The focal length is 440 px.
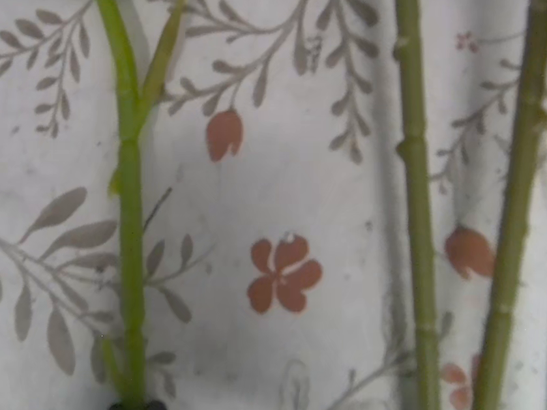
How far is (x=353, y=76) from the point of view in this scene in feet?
0.331

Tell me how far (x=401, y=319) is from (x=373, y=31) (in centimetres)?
5.7

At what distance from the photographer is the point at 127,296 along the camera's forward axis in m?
0.093

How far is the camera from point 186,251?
0.096 metres

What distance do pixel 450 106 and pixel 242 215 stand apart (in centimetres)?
4.8

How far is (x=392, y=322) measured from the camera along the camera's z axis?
4.25 inches

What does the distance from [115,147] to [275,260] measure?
4.2 cm

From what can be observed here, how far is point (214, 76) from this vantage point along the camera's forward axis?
9.4cm

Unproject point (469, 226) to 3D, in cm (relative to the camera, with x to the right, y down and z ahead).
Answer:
(3.8, 0.4, 11.0)

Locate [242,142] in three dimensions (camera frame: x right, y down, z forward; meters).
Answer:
(-0.007, -0.013, 0.097)

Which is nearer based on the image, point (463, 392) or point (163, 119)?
point (163, 119)

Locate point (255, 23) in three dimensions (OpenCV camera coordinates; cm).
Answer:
(-0.4, -3.6, 9.5)

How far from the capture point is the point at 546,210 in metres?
0.113

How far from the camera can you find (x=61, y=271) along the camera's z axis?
9.0 cm

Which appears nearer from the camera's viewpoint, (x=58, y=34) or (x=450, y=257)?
(x=58, y=34)

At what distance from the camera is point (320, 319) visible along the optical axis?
0.343 ft

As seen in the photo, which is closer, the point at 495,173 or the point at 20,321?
the point at 20,321

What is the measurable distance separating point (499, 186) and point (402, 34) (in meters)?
0.036

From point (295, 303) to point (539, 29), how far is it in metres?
0.065

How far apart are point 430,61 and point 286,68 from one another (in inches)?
1.15

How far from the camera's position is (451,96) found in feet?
0.348
